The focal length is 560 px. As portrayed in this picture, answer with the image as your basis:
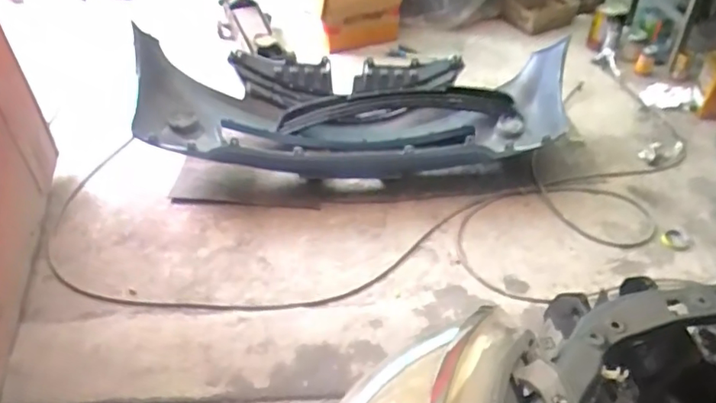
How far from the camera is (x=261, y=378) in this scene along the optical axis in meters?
1.519

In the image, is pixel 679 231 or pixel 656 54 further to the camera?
pixel 656 54

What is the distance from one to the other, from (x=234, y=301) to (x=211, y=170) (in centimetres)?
47.3

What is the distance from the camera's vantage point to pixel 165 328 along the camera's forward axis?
5.221ft

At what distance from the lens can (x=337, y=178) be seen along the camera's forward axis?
6.493 feet

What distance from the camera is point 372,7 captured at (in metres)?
2.128

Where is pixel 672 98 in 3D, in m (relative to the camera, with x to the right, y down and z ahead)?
(1.244, -0.406, 2.196)

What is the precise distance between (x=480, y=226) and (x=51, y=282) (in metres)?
1.380

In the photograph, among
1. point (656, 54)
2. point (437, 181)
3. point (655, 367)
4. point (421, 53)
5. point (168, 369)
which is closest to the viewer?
point (655, 367)

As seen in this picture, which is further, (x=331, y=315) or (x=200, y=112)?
(x=200, y=112)

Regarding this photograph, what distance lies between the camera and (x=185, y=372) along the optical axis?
5.038ft

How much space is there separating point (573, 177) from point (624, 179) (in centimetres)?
17.1

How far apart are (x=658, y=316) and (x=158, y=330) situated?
51.76 inches

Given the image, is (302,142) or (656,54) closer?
(302,142)

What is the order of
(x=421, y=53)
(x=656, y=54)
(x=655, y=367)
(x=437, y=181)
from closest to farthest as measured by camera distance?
(x=655, y=367) < (x=437, y=181) < (x=656, y=54) < (x=421, y=53)

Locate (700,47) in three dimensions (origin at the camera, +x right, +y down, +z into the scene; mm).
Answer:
(1383, -621, 2245)

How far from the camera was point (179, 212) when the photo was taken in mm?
1910

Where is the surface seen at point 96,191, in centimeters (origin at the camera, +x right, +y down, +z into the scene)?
(-93.1, -3.4, 197.9)

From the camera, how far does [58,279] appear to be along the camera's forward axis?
1674mm

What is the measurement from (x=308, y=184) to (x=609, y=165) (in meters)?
1.086

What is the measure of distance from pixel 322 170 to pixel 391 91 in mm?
402

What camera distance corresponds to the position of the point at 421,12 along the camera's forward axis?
258.1cm

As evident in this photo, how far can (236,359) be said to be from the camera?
1.540 m
